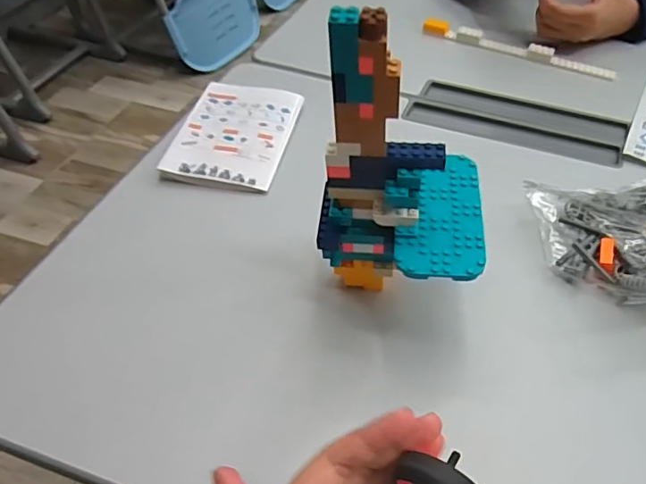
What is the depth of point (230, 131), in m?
0.555
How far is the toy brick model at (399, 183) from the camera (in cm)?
37.0
